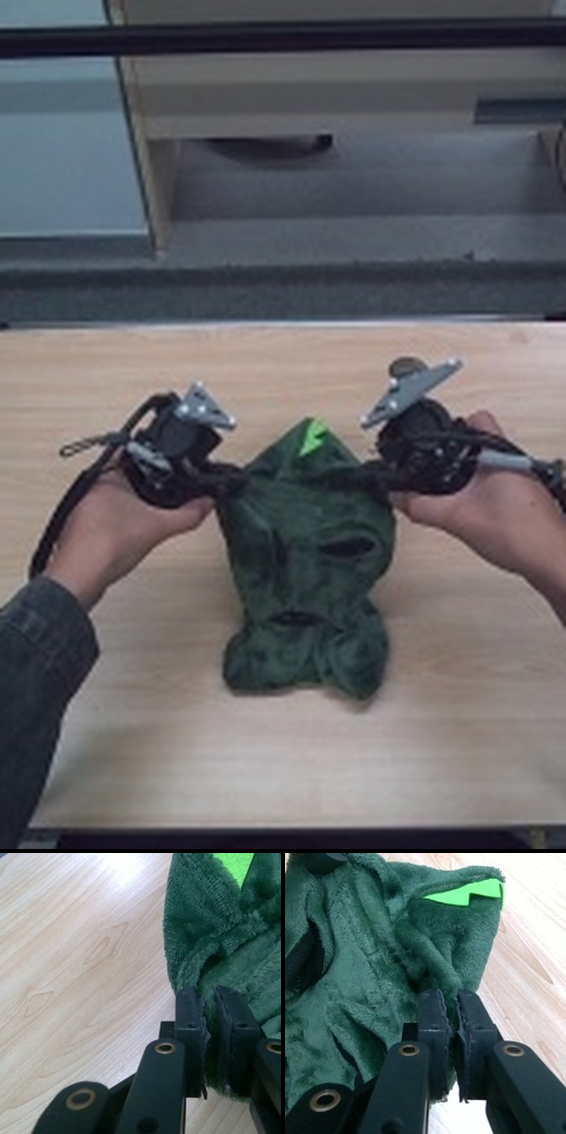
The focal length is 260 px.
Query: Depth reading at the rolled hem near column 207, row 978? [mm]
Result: roughly 100mm
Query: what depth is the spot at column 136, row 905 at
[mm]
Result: roughly 271mm
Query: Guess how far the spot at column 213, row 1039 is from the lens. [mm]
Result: roughly 89mm
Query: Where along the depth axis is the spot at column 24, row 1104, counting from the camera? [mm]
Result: roughly 213mm
